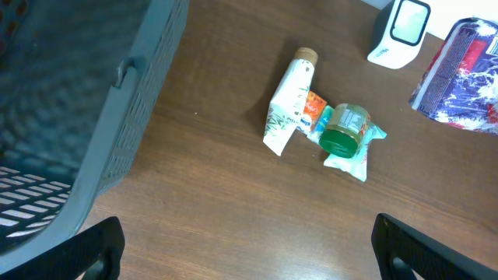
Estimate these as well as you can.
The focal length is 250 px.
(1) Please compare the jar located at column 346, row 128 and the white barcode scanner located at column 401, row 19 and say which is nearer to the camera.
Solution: the jar
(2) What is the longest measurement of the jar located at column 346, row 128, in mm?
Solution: 94 mm
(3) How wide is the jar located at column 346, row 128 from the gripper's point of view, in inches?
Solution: 2.5 in
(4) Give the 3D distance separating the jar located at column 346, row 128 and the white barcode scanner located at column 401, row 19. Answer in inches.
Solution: 10.8 in
